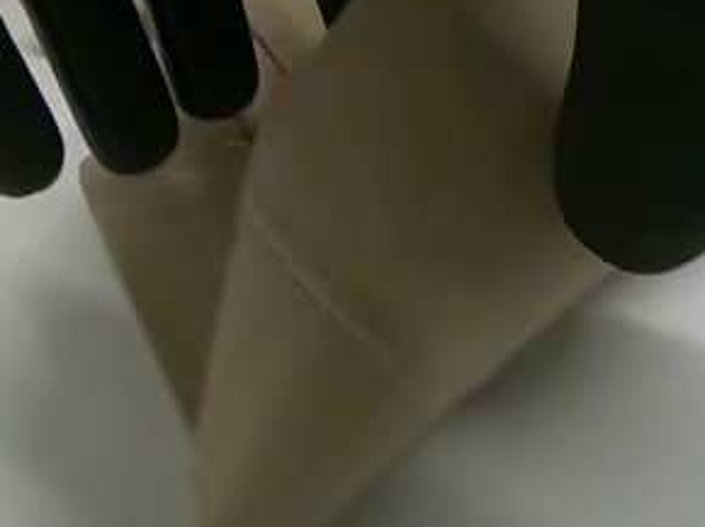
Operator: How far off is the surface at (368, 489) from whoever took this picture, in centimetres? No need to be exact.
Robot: I'd estimate 14 centimetres.
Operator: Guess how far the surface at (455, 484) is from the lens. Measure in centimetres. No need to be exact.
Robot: The surface at (455, 484) sits about 14 centimetres away.
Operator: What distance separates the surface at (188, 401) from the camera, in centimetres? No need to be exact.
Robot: It's 16 centimetres away.
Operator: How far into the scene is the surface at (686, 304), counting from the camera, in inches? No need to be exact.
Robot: 6 inches, roughly.
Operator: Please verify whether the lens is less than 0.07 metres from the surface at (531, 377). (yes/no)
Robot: No.
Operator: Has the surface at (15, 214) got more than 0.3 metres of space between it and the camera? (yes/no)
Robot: No.
